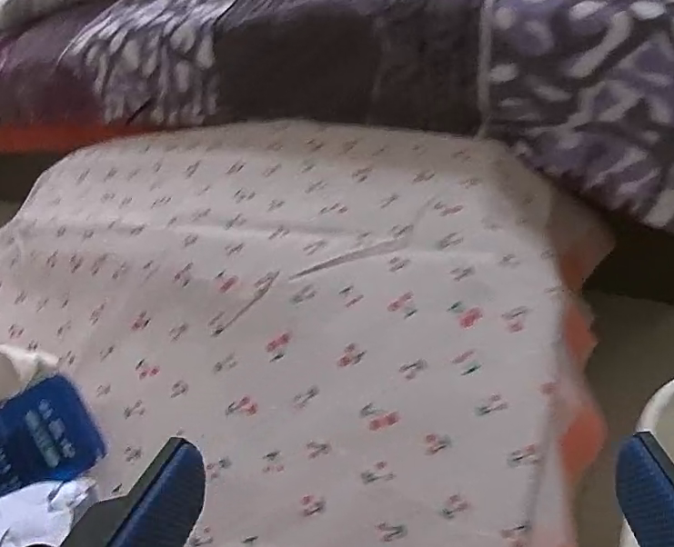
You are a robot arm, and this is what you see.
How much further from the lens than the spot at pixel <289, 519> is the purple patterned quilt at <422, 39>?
Around 0.176m, I think.
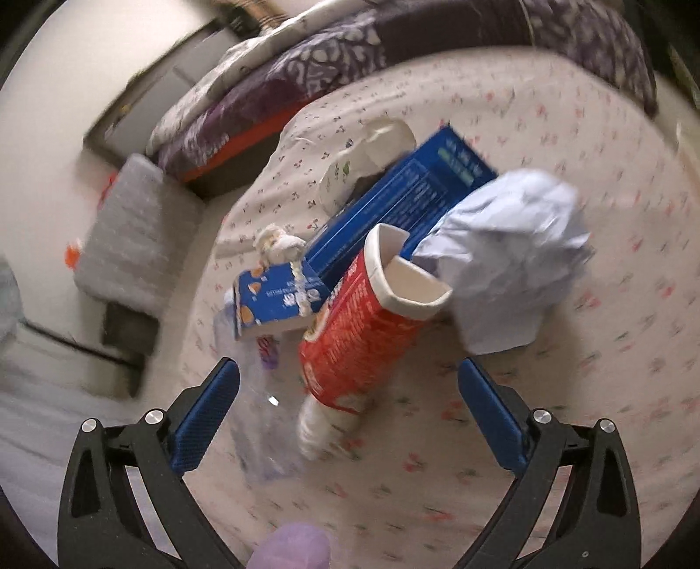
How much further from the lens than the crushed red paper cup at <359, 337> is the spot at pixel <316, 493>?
Around 0.047m, I think.
